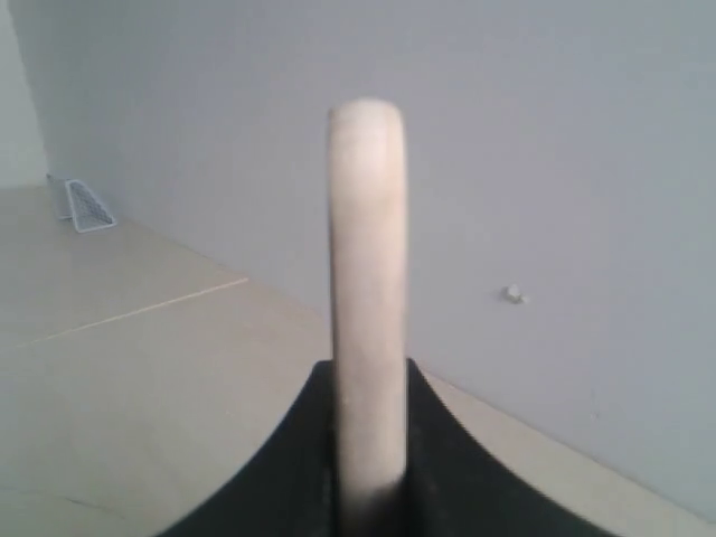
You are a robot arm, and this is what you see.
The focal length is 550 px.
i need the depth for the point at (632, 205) 0.404 metres
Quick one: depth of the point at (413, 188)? 0.577 metres
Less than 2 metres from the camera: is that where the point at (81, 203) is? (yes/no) yes
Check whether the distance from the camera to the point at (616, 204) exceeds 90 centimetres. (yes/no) no
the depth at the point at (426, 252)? 0.582 metres
